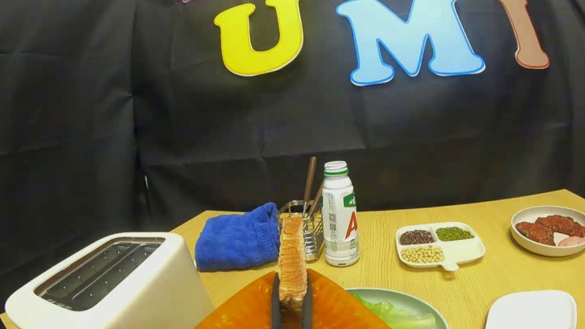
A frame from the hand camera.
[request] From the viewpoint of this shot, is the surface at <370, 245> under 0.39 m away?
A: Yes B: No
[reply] B: No
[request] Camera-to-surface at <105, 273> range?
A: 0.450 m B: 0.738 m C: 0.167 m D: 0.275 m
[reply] C: 0.167 m
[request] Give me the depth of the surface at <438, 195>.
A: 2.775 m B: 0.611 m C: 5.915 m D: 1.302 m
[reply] B: 0.611 m
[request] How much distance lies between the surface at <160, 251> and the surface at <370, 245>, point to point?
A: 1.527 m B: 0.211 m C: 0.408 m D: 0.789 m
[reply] C: 0.408 m
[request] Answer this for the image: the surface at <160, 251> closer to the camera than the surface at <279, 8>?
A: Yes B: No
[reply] A: Yes
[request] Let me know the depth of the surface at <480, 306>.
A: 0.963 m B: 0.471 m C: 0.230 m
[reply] C: 0.230 m
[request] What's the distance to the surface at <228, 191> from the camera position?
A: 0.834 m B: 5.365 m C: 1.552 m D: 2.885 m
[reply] A: 0.834 m
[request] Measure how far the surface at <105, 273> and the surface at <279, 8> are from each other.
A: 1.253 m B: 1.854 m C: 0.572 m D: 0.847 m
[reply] D: 0.847 m
